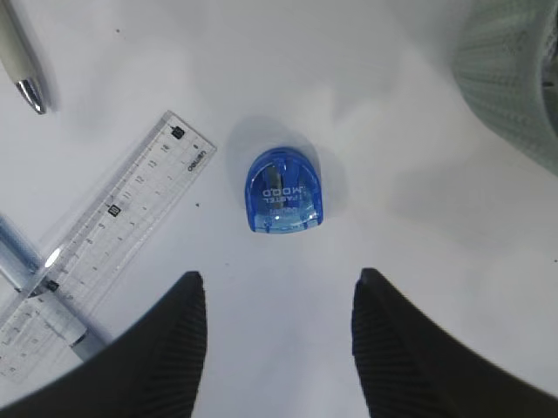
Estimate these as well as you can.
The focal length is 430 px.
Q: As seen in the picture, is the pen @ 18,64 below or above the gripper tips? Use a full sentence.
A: The pen @ 18,64 appears above the gripper tips in the picture.
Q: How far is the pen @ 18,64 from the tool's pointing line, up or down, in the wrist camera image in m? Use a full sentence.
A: Aligning the fingers with the pen @ 18,64, as seen in the wrist camera, takes a vertical move of 0.046 metres up.
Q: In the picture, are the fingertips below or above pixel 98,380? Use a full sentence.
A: In the picture, the fingertips are above pixel 98,380.
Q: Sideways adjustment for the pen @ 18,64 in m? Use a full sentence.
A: The TCP must translate sideways to align with the pen @ 18,64, by 0.112 metres left.
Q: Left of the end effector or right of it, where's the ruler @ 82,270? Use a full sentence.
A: To bring the tool in line with the ruler, nudge it left.
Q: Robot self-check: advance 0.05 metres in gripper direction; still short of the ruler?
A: yes
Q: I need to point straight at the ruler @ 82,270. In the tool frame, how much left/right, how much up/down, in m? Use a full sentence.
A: Aligning the claw with the ruler @ 82,270 in the end effector's frame takes 0.099 metres left and 0.056 metres down.
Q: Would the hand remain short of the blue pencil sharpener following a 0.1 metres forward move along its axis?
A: no
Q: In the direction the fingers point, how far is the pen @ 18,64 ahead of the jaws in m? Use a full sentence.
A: Along where the gripper points, the separation between its tips and the pen @ 18,64 is 0.101 metres.
